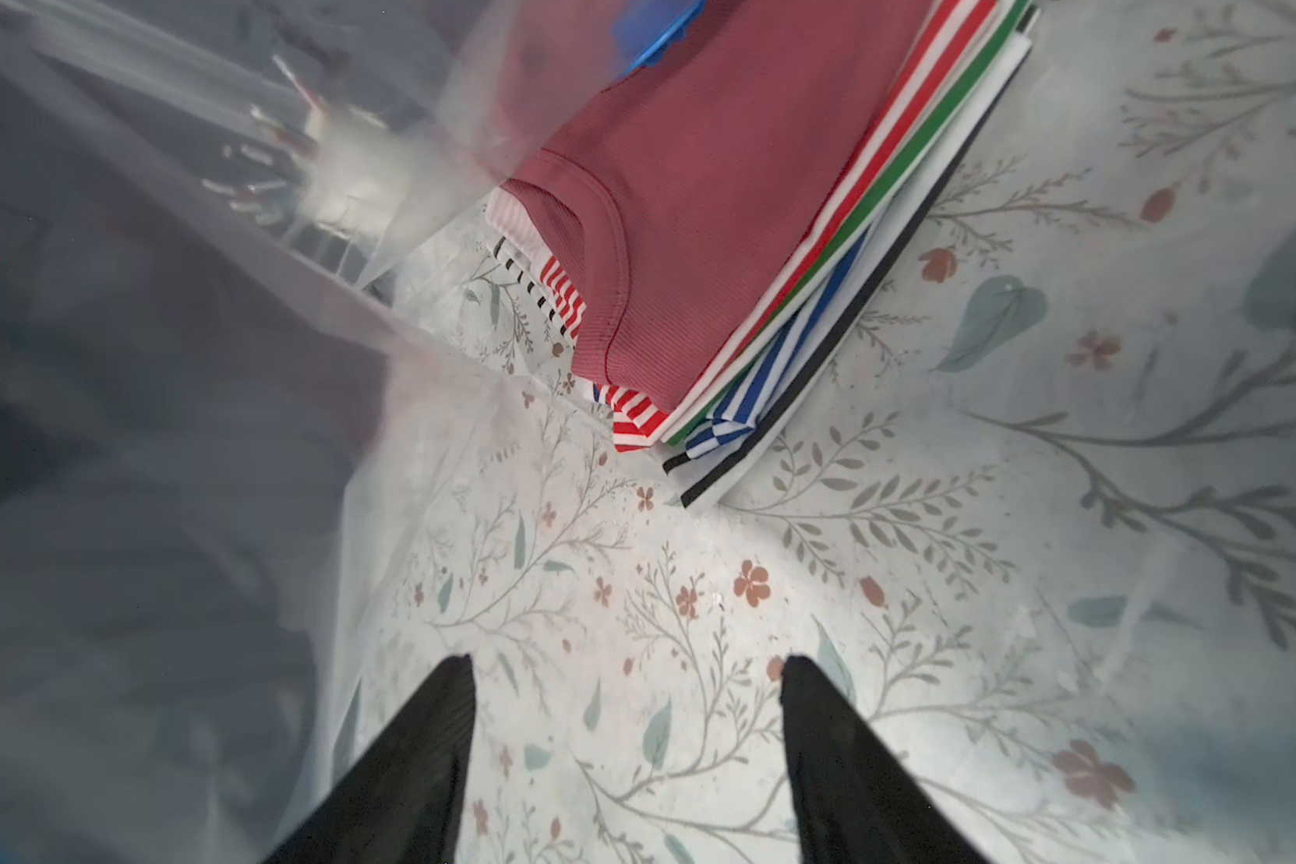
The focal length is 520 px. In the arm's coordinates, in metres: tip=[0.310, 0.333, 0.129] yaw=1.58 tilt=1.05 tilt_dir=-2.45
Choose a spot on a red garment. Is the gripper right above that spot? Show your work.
Red garment: pixel (672, 193)
Going straight down, the gripper lands at: (898, 629)
Error right in the picture: about -0.056 m
Error up in the picture: about 0.158 m
Picture right, in the arm's axes = (cos(yaw), sin(yaw)) = (cos(1.58), sin(1.58)) = (-0.009, 1.000)
Picture up, in the arm's axes = (-sin(yaw), cos(yaw)) = (-1.000, -0.009)
Move = error right * picture right + error up * picture up = -0.056 * (-0.009, 1.000) + 0.158 * (-1.000, -0.009) = (-0.157, -0.057) m
Goal = tip + move = (0.310, 0.333) + (-0.157, -0.057) = (0.153, 0.276) m
Length of the move = sqrt((-0.157)^2 + (-0.057)^2) = 0.167 m
Lined up (within 0.02 m)? 0.167 >= 0.02, so no
